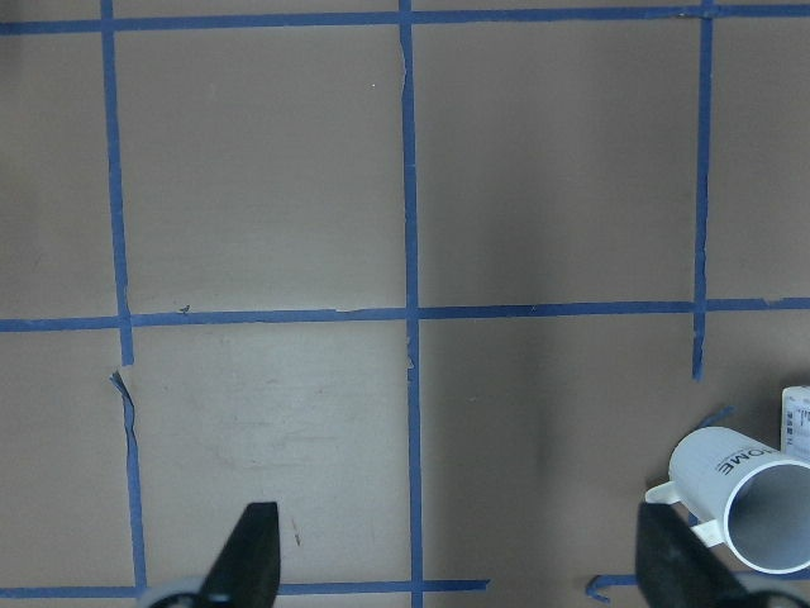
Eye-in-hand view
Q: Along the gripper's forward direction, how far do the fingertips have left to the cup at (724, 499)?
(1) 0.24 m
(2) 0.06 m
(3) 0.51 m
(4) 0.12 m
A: 1
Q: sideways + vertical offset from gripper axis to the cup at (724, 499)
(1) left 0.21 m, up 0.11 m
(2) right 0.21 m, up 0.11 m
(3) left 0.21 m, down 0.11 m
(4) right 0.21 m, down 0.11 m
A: 4
